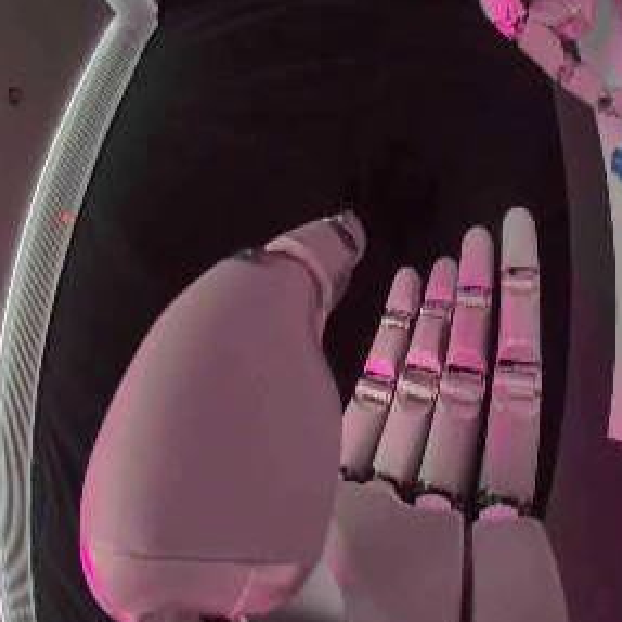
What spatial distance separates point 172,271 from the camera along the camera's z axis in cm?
65.4

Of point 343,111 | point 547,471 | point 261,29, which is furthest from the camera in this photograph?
point 261,29

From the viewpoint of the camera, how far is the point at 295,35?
0.710 meters

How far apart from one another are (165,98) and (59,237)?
0.602m

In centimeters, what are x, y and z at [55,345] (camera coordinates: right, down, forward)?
(-91.5, 10.1, 81.3)

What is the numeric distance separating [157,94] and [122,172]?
288 mm

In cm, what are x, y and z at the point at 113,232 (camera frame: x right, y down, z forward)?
(-62.0, -19.6, 79.1)

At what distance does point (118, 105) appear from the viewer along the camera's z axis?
1030 millimetres

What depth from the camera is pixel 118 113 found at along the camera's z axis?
39.79 inches

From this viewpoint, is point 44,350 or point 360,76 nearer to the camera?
point 360,76

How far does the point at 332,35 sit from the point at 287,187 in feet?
1.319

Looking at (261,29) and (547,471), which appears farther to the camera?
(261,29)

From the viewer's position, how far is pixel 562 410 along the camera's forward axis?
0.759ft

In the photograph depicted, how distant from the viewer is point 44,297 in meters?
0.849

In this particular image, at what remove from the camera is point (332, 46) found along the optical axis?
638 millimetres

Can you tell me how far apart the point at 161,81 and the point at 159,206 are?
0.559 meters

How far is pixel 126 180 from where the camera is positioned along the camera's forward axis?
32.70 inches

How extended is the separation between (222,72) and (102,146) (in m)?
0.638

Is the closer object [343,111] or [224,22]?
[343,111]

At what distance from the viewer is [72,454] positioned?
2.248ft

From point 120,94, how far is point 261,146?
976 millimetres

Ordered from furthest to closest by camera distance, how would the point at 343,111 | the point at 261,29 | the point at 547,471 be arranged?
the point at 261,29 > the point at 343,111 > the point at 547,471

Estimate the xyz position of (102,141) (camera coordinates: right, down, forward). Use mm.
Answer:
(-894, -582, 996)
